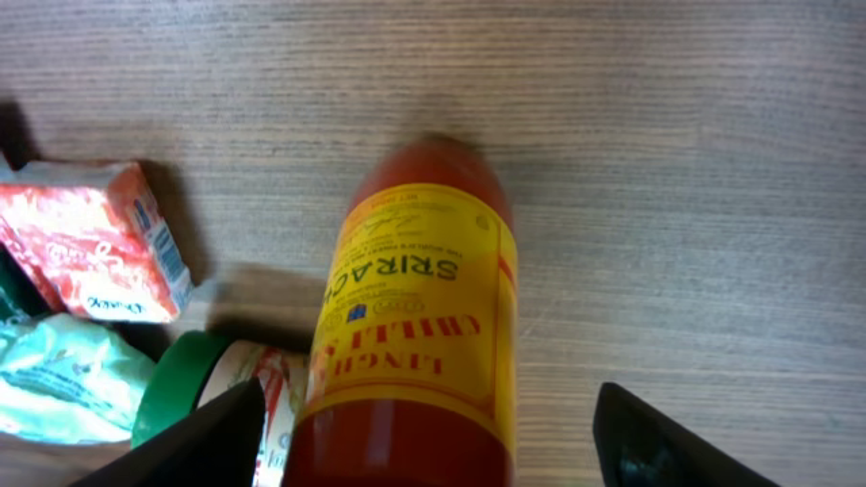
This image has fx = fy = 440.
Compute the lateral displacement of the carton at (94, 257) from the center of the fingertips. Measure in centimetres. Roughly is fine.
left: 14 cm

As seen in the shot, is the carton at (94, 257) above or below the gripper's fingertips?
above

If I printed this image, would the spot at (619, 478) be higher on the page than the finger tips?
no

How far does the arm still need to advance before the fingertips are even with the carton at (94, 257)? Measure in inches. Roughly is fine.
4 in

